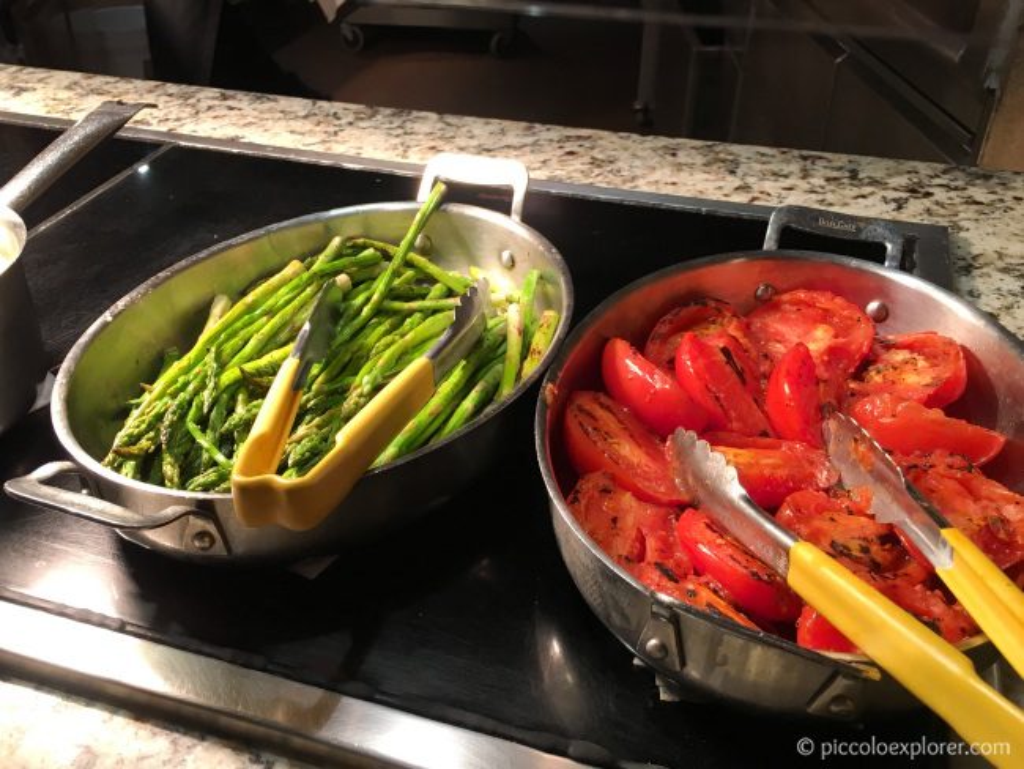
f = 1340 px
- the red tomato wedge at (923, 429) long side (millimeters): 91
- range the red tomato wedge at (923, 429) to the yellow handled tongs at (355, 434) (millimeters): 322
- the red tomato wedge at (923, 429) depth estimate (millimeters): 762
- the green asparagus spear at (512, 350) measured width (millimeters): 11
